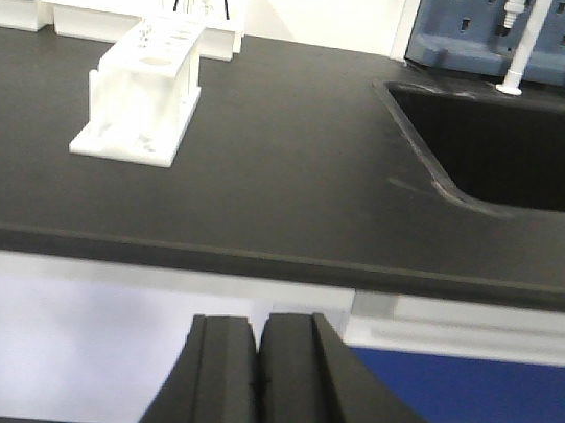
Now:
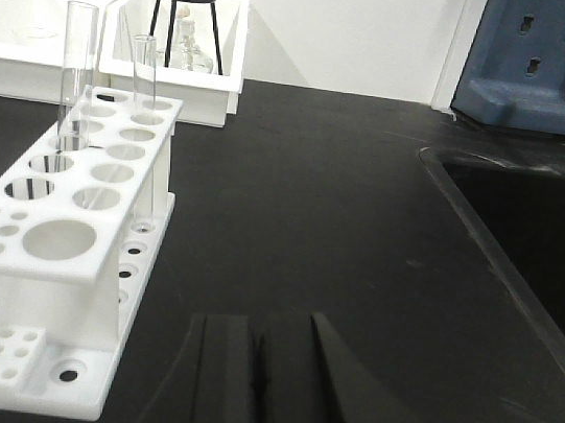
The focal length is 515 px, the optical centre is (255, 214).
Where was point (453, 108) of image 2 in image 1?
[406, 57]
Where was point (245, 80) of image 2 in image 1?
[246, 35]
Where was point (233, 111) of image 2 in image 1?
[237, 51]
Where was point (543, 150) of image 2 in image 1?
[467, 84]
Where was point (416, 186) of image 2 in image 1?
[364, 97]
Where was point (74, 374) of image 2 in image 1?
[154, 150]
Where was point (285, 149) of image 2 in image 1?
[274, 75]
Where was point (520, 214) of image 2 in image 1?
[445, 127]
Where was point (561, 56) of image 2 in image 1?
[486, 17]
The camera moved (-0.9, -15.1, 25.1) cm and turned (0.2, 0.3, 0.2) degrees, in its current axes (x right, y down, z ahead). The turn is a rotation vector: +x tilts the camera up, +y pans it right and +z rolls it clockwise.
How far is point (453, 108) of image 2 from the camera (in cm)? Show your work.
Match in image 1: (406, 57)
Lens distortion: small
Without the rotation = (406, 57) rotated by (-0.2, -0.3, -0.2) degrees = (402, 59)
Shift in x = 402 - 453 = -51 px
Pixels from centre = 402 - 255 = 147 px
Depth = (focal length · move right - pixels from centre · move ahead) / shift = (515 · (-0.9) - 147 · 25.1) / (-51) = (-463.5 - 3689.7) / (-51) = -4153.2 / (-51) = 81.4 cm
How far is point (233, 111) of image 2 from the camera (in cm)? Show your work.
Match in image 1: (237, 51)
Lens distortion: small
Without the rotation = (237, 51) rotated by (-0.2, -0.3, -0.2) degrees = (234, 53)
Shift in y = 53 - 111 = -58 px
Pixels from centre = 53 - 214 = -161 px
Depth = (focal length · move down - pixels from centre · move ahead) / shift = (515 · (-15.1) - (-161) · 25.1) / (-58) = (-7776.5 - (-4041.1)) / (-58) = -3735.4 / (-58) = 64.4 cm
